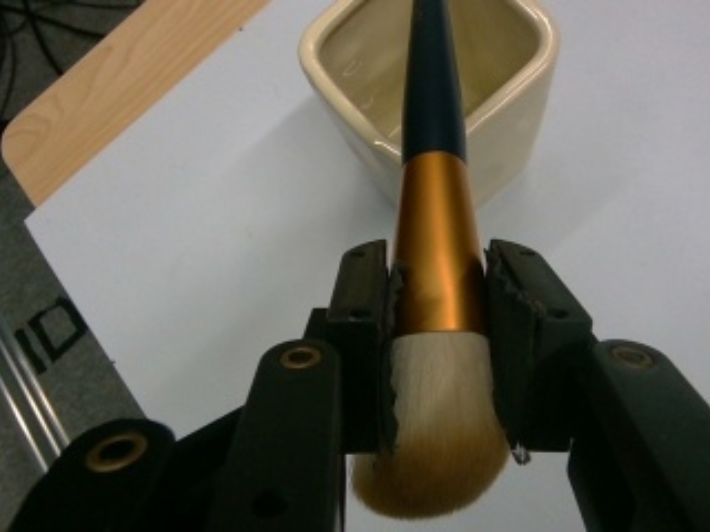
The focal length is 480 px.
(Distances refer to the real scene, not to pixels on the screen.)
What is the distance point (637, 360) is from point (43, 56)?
58.80 inches

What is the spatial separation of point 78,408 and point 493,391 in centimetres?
114.9

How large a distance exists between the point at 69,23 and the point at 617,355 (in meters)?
1.492

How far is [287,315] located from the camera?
0.946ft

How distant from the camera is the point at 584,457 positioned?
69mm

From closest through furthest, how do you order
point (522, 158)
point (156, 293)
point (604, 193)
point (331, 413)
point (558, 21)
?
point (331, 413) → point (522, 158) → point (604, 193) → point (558, 21) → point (156, 293)

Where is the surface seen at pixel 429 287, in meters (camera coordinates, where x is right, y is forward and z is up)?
(0.015, 0.094, -0.004)

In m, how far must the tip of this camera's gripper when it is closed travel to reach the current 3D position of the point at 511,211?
0.173

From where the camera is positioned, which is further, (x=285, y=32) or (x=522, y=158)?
(x=285, y=32)

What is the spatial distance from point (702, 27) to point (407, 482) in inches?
12.19

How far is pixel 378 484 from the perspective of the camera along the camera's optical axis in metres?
0.083

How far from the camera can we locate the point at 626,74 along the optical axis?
262 mm

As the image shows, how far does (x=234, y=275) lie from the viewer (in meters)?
0.302

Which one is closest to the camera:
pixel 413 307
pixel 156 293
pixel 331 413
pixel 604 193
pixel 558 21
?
pixel 331 413

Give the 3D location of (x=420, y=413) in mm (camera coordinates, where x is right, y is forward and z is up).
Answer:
(12, 83, -26)

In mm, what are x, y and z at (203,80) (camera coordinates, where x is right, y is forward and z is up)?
(-101, 332, 125)

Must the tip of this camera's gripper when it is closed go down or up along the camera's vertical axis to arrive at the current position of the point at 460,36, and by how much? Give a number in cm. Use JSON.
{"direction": "up", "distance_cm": 12.0}

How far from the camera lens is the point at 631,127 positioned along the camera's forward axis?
0.257 metres

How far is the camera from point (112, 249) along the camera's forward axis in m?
0.327

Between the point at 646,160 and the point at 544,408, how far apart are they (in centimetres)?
23.4

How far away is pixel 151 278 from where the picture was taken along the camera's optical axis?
316mm

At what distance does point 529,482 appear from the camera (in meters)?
0.240

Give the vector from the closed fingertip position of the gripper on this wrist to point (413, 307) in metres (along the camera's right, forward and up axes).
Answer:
(-0.007, -0.019, 0.000)

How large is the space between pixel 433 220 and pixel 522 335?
3.5 centimetres

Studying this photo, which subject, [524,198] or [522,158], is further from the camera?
[524,198]

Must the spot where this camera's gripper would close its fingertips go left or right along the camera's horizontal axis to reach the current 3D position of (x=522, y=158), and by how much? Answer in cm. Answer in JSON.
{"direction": "right", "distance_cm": 6.5}

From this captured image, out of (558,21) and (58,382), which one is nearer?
(558,21)
